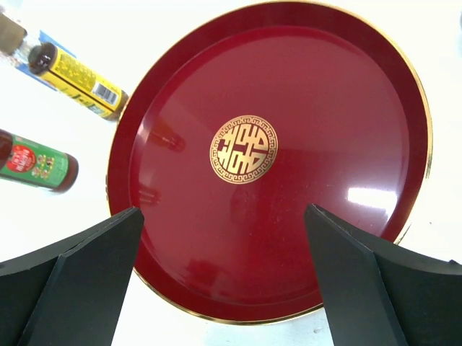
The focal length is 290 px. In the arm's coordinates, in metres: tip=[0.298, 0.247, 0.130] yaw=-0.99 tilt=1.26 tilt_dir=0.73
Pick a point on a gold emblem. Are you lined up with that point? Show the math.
Gold emblem: pixel (244, 144)
Going straight down, the gripper lands at: (278, 237)
Error right in the image: about -0.027 m
Error up in the image: about 0.091 m
Image right, in the arm's axes = (cos(yaw), sin(yaw)) = (cos(-0.99), sin(-0.99)) = (0.549, -0.836)
Image up, in the arm's axes = (-sin(yaw), cos(yaw)) = (0.836, 0.549)
Move = error right * image right + error up * image up = -0.027 * (0.549, -0.836) + 0.091 * (0.836, 0.549) = (0.061, 0.073) m
Target = tip + move = (0.298, 0.247) + (0.061, 0.073) = (0.359, 0.320) m
Distance to move = sqrt(0.061^2 + 0.073^2) = 0.095 m
Lined up (within 0.02 m)? 0.095 >= 0.02, so no
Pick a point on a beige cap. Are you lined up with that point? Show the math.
Beige cap: pixel (13, 32)
Going straight down, the gripper lands at: (278, 237)
Error right in the image: about -0.187 m
Error up in the image: about 0.172 m
Image right, in the arm's axes = (cos(yaw), sin(yaw)) = (cos(-0.99), sin(-0.99)) = (0.549, -0.836)
Image up, in the arm's axes = (-sin(yaw), cos(yaw)) = (0.836, 0.549)
Move = error right * image right + error up * image up = -0.187 * (0.549, -0.836) + 0.172 * (0.836, 0.549) = (0.041, 0.251) m
Target = tip + move = (0.298, 0.247) + (0.041, 0.251) = (0.339, 0.498) m
Distance to move = sqrt(0.041^2 + 0.251^2) = 0.254 m
Lined up (within 0.02 m)? 0.254 >= 0.02, so no
